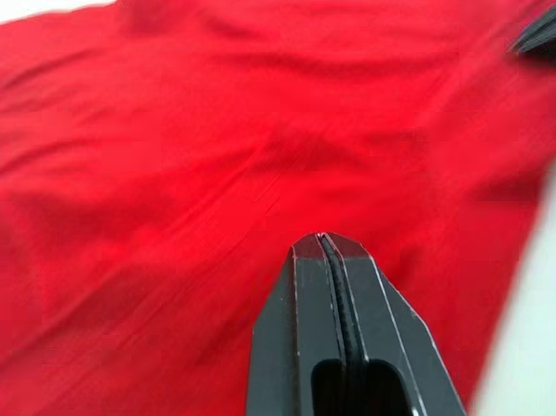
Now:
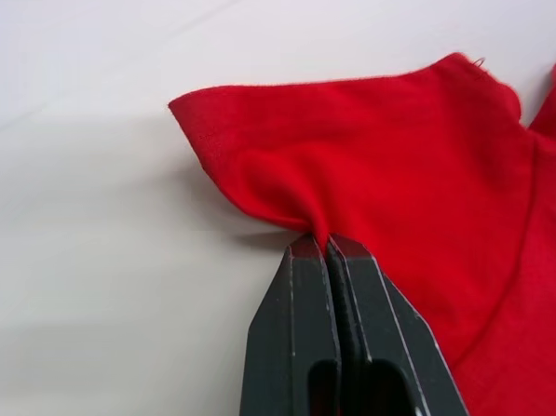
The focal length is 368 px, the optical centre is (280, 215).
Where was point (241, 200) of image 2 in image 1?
out of view
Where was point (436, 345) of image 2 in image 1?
on the gripper
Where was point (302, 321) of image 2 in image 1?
on the gripper
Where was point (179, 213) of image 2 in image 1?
out of view
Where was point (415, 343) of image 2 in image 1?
on the gripper
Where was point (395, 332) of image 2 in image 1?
on the gripper
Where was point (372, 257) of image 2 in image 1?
on the gripper
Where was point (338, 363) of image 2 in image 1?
on the gripper
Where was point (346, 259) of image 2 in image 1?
on the gripper
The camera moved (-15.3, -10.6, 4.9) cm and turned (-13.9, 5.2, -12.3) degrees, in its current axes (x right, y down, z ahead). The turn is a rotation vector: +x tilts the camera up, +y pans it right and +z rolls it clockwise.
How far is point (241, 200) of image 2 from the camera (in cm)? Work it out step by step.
Same point in image 1: out of view, so can't triangulate
Depth: about 9.9 cm
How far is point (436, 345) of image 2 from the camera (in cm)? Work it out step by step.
Same point in image 1: it moves with the camera, so can't triangulate
Depth: about 5.9 cm
